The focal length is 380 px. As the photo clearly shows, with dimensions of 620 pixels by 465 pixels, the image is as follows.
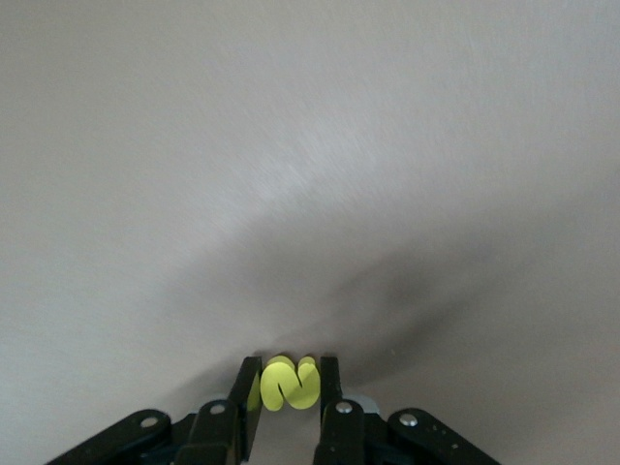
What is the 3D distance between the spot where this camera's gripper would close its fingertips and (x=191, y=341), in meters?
0.046

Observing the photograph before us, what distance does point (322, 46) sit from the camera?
6.22 inches

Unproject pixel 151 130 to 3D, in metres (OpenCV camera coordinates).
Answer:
(-0.070, -0.046, 0.163)

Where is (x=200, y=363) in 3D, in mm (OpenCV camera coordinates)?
(-50, 56, 166)

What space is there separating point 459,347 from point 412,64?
4.79 inches

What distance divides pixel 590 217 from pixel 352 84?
4.50 inches

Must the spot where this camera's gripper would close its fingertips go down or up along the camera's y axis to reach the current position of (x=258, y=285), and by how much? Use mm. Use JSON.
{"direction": "up", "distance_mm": 41}

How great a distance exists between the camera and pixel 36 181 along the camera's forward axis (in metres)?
0.166

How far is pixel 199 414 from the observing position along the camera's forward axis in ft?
0.379

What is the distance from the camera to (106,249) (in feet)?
0.544

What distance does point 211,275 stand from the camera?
16.4 centimetres

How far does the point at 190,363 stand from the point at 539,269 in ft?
0.512

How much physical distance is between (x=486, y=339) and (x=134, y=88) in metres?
0.187

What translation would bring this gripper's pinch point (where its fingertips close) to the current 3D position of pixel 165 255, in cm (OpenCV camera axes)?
(-5.5, -5.4, 0.0)

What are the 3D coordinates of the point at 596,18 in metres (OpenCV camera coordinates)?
(0.116, -0.089, 0.153)

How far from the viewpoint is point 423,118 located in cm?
15.7

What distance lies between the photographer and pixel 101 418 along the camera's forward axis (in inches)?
6.64

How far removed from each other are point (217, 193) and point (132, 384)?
0.309 ft

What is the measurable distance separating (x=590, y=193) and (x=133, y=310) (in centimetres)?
20.3

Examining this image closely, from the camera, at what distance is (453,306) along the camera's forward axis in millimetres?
159

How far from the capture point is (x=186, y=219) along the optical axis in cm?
16.3

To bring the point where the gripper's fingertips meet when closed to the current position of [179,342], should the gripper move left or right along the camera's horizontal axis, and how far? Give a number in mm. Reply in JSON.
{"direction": "left", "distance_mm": 49}
